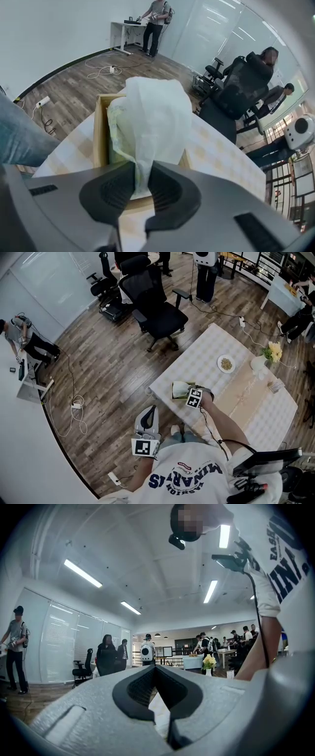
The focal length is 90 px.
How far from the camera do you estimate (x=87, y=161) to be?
144 mm

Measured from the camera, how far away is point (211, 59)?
207.1 centimetres

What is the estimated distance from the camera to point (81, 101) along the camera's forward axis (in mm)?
945

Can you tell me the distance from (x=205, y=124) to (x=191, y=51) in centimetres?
293.3

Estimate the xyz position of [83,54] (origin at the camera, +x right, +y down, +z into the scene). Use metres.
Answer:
(-1.560, -1.533, 1.237)

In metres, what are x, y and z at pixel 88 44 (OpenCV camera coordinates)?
(-1.433, -1.732, 1.173)

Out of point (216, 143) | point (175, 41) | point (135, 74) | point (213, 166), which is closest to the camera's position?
point (213, 166)

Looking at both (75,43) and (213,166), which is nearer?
(213,166)

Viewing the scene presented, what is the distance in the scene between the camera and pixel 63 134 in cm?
69.9

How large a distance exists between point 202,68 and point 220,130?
2.47 meters

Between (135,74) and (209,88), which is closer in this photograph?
(135,74)

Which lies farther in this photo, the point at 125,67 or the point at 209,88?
the point at 209,88

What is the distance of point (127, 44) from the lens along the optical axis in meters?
2.15

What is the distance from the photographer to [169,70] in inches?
82.74

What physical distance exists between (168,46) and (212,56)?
4.353 ft

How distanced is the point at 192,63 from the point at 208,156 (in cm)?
306.0

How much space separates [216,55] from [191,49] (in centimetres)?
72.3

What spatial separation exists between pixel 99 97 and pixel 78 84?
1.58 meters

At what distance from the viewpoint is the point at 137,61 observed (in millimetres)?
1871

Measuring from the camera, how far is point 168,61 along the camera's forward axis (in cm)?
242.1

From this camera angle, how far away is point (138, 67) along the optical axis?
68.29 inches

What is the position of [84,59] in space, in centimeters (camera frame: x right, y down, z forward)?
(-159.4, -145.2, 133.1)

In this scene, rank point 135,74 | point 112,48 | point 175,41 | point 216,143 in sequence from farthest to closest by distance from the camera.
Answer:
point 175,41, point 112,48, point 135,74, point 216,143
